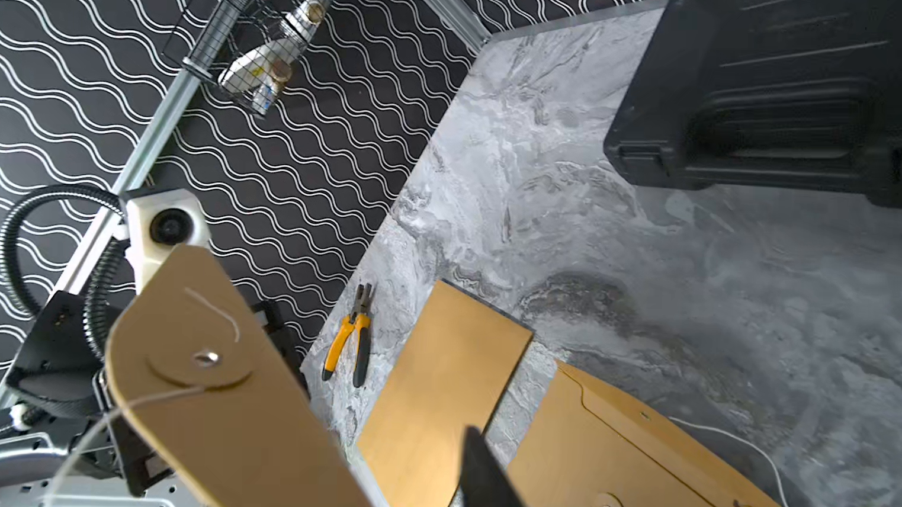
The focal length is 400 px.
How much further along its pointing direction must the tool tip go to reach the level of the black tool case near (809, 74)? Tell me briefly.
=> About 220 mm along the axis.
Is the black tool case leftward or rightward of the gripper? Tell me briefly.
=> Pretty sure it's right.
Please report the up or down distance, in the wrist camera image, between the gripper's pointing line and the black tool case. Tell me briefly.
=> 54 mm up in the wrist view.
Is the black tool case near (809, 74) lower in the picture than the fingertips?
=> No.
